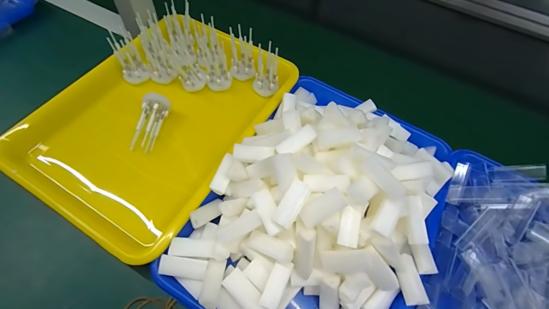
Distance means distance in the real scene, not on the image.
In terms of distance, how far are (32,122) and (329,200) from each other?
37.4 cm

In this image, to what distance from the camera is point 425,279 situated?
318 mm

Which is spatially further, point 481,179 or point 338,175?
point 481,179

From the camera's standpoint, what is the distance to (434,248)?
0.337m

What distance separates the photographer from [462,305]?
29.4cm

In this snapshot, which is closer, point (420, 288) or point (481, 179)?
point (420, 288)

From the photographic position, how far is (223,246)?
277 mm

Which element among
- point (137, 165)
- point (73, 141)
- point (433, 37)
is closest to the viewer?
point (73, 141)

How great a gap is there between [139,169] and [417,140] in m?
0.445

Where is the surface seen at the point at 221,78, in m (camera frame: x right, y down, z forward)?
(-0.077, -0.112, 0.423)

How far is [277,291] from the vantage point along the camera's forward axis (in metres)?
0.263

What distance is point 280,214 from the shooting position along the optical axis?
26.6 cm

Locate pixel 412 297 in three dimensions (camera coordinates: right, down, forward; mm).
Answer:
(133, 137, 278)

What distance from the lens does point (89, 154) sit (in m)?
0.433

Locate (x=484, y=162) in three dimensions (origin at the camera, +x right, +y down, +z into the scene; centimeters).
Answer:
(26.8, 1.0, 36.8)

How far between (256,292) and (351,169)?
147 mm

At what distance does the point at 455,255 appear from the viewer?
1.050ft

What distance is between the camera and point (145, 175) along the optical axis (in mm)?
510

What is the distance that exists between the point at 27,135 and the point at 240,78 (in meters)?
0.282

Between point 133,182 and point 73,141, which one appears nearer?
point 73,141

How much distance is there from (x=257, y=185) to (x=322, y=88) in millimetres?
201

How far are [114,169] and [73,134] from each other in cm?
9.2

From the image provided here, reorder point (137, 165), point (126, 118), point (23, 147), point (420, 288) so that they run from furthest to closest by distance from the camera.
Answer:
1. point (137, 165)
2. point (126, 118)
3. point (23, 147)
4. point (420, 288)
